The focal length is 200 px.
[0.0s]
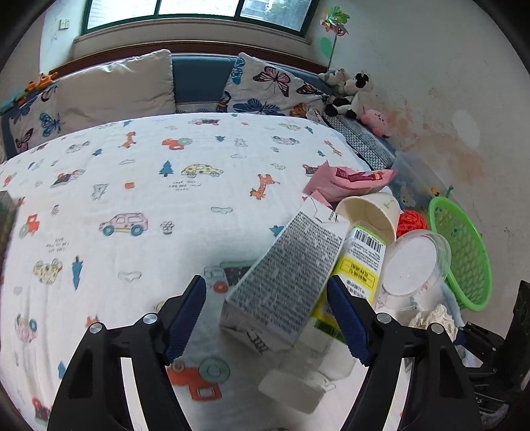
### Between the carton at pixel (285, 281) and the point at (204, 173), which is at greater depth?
The point at (204, 173) sits farther back.

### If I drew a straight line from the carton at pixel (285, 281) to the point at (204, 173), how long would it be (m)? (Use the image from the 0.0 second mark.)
Around 0.182 m.

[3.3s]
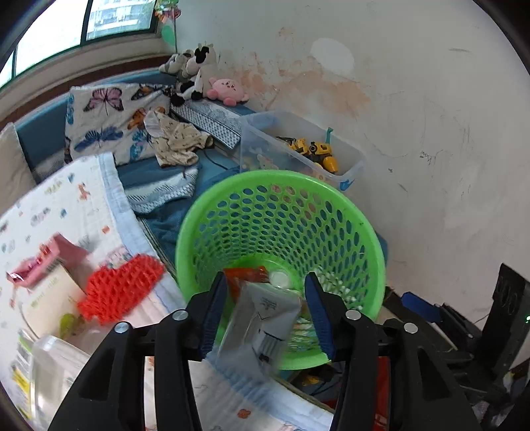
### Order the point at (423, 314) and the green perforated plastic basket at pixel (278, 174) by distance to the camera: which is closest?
I'd say the point at (423, 314).

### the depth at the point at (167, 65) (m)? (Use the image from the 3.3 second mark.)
It's about 0.796 m away.

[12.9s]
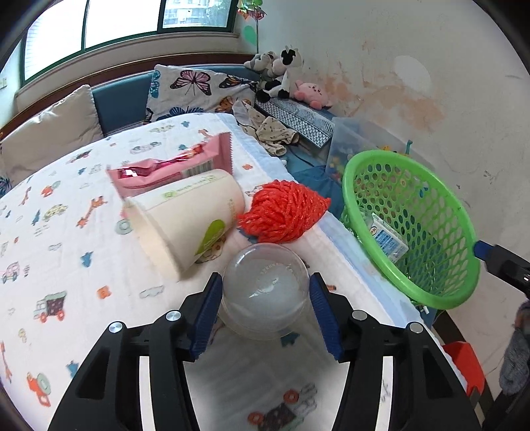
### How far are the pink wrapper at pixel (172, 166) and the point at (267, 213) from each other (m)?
Looks like 0.090 m.

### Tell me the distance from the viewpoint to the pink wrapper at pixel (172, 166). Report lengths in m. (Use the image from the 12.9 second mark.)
0.157 m from the camera.

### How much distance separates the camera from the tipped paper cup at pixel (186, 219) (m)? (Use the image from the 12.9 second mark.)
Maybe 0.124 m.

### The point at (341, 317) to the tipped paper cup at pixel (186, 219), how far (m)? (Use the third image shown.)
roughly 0.105 m

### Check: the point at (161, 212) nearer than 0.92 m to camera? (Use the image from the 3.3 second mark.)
Yes

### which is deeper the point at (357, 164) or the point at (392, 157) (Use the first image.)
That's the point at (392, 157).

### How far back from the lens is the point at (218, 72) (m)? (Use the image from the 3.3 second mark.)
Around 0.863 m.

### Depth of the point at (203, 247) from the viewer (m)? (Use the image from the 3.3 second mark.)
It's about 0.270 m away.

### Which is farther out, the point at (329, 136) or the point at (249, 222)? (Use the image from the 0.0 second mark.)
Farther: the point at (329, 136)

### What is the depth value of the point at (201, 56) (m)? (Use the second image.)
Depth: 0.755 m.

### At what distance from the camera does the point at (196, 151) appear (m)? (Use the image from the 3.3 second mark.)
I'd estimate 0.879 m.

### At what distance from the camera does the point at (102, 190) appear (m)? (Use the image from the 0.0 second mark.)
0.179 m or so.

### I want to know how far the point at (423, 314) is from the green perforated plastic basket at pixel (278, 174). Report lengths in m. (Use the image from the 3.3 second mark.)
~0.277 m

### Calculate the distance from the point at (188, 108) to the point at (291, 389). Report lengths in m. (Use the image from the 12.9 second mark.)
It comes to 1.047 m.

